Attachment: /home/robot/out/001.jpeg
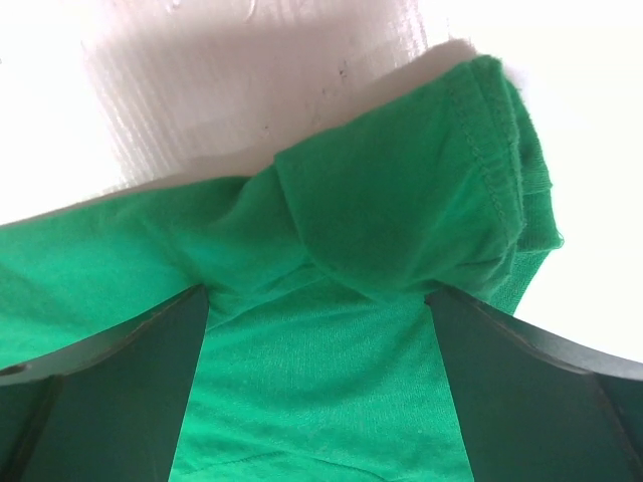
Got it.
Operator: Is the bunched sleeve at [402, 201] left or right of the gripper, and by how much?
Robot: Estimate: 0.026 metres right.
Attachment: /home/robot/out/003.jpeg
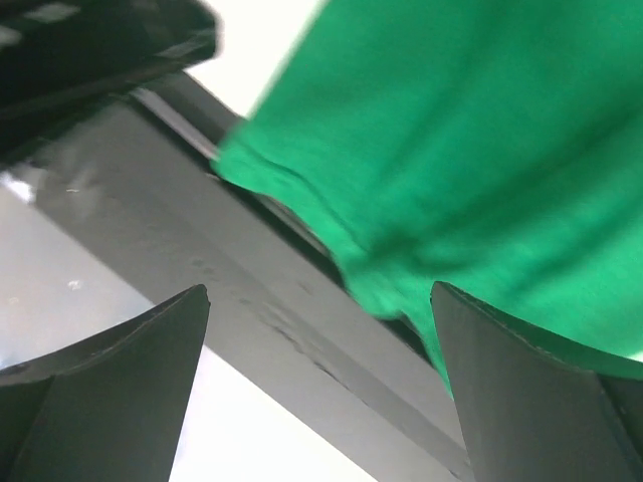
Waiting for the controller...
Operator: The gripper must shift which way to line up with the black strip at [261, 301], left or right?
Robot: Pretty sure it's left.
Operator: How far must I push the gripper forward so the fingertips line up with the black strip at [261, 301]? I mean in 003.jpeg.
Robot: Around 0.039 metres to go.
